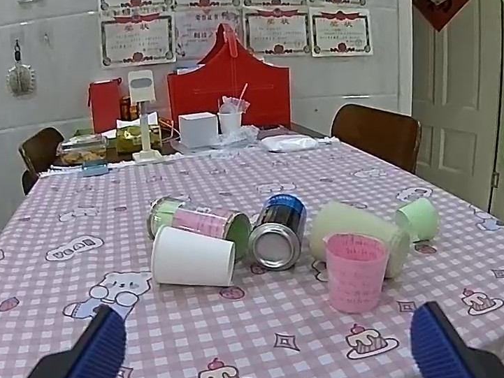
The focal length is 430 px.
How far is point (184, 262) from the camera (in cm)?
47.5
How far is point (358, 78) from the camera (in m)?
1.777
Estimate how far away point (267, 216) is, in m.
0.535
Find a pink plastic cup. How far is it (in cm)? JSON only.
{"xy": [354, 272], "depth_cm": 41.8}
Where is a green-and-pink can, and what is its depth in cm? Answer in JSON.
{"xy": [200, 222], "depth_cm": 54.3}
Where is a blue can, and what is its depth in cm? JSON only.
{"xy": [279, 230], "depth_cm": 51.0}
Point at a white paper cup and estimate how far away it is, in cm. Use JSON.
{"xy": [193, 266], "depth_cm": 47.5}
